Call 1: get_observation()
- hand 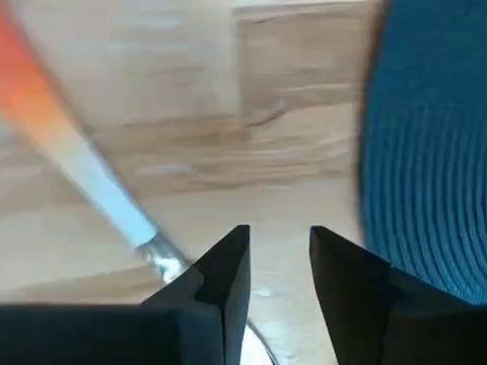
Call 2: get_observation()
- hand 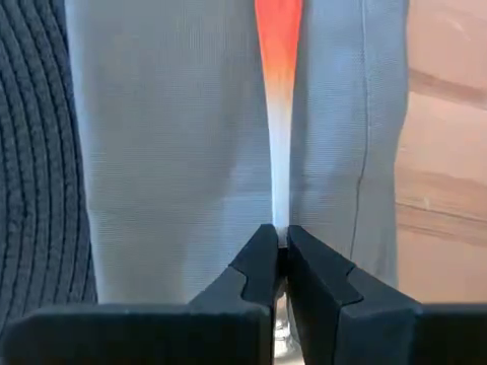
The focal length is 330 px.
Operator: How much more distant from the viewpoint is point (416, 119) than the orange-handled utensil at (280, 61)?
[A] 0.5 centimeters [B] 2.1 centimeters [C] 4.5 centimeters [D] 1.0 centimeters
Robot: [B]
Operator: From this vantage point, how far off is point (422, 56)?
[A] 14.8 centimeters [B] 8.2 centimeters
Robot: [A]
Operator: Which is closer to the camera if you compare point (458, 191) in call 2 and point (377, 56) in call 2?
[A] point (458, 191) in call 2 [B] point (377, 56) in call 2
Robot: [B]
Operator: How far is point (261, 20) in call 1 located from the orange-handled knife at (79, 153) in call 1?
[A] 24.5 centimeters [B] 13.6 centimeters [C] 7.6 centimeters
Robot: [C]
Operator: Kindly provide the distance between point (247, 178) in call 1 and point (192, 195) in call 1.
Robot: 2.3 centimeters
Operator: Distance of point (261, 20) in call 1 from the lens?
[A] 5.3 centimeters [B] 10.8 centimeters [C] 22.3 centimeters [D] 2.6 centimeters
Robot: [B]
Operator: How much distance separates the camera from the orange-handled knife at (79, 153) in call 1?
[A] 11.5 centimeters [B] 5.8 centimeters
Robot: [A]
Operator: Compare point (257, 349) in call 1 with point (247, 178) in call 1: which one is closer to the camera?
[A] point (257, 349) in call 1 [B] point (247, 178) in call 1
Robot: [B]
